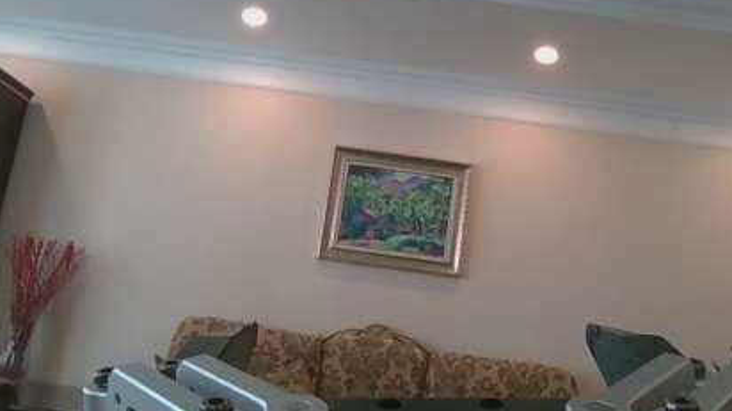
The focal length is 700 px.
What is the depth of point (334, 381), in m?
3.399
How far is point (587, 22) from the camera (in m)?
3.274
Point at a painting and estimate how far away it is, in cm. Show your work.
Position in the image: (398, 209)
Edges: (327, 202), (464, 221)
Size in pixels = √((464 - 327)² + (221 - 202)²) = 138 px
Physical size ≈ 78.4 cm
Depth = focal length × physical size / size in pixels = 700 × 78.4 / 138 = 397.7 cm
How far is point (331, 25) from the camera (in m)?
3.678
